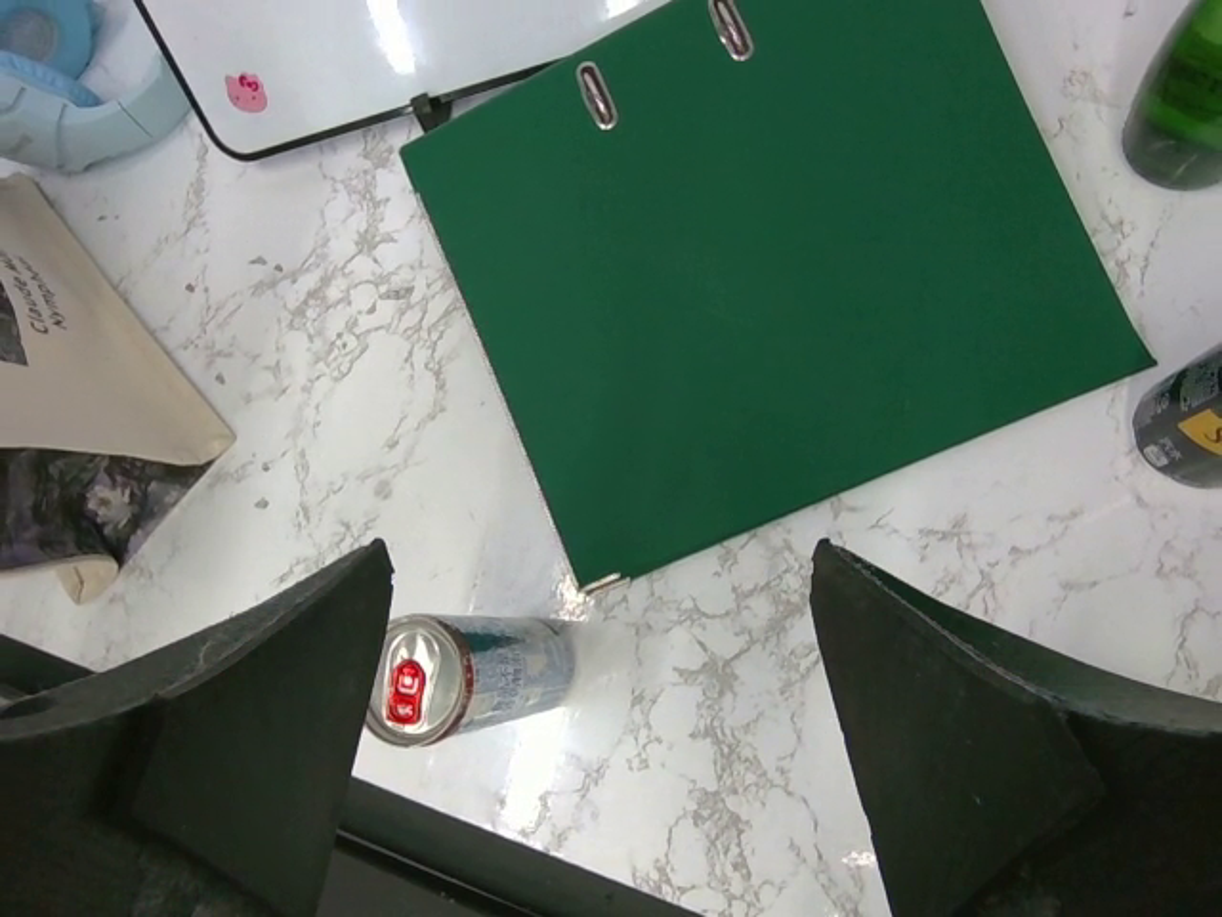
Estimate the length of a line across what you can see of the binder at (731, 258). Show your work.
True size ≈ 31.1 cm
Opposite edges: (489, 360), (1037, 131)
Apparent size = √((1037 − 489)² + (360 − 131)²) = 594 px
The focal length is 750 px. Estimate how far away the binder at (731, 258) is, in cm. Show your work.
Depth = focal length × true size / apparent size = 750 × 31.1 / 594 = 39.3 cm
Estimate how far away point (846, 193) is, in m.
0.390
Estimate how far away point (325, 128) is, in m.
0.523
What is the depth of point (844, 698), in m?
0.128
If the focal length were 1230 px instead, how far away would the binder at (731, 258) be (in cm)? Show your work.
Depth = focal length × true size / apparent size = 1230 × 31.1 / 594 = 64.4 cm
